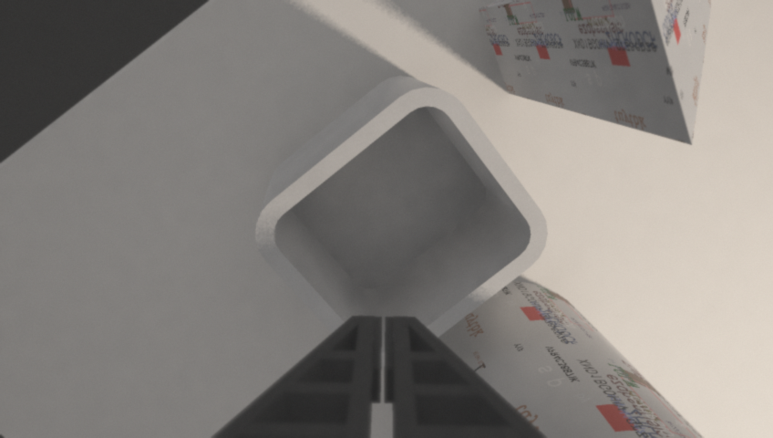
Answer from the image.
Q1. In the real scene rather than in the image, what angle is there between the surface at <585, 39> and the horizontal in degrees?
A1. Approximately 90°

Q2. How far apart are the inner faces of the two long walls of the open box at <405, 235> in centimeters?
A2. Approximately 7.5 cm

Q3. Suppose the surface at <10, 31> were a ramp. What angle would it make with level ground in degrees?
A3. Approximately 0°

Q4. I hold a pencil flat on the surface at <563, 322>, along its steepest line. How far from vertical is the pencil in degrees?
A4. Approximately 0°

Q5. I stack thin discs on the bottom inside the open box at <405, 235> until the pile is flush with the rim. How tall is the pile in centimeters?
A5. Approximately 7.2 cm

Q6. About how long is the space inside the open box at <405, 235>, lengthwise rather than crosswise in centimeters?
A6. Approximately 8.4 cm

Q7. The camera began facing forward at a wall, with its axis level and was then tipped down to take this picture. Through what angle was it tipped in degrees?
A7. Approximately 73°

